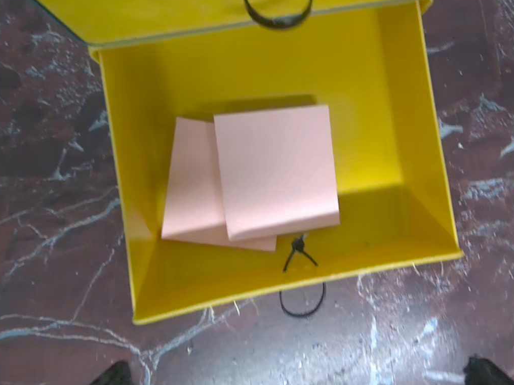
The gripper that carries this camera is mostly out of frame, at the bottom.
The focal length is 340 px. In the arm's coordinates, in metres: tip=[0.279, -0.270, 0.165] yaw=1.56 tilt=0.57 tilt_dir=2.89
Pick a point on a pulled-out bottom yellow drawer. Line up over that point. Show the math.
Pulled-out bottom yellow drawer: at (350, 63)
Where the gripper would land: (275, 296)
Error right in the picture ≈ 0.060 m
Error up in the picture ≈ 0.148 m
Picture right, in the arm's axes = (cos(yaw), sin(yaw)) = (cos(1.56), sin(1.56)) = (0.011, 1.000)
Picture up, in the arm's axes = (-sin(yaw), cos(yaw)) = (-1.000, 0.011)
Move = error right × picture right + error up × picture up = 0.060 × (0.011, 1.000) + 0.148 × (-1.000, 0.011) = (-0.147, 0.062) m
Goal = tip + move = (0.279, -0.270) + (-0.147, 0.062) = (0.132, -0.208) m
Distance to move = √((-0.147)² + 0.062²) = 0.160 m
Lined up before moving (within 0.02 m)? 0.160 ≥ 0.02, so no
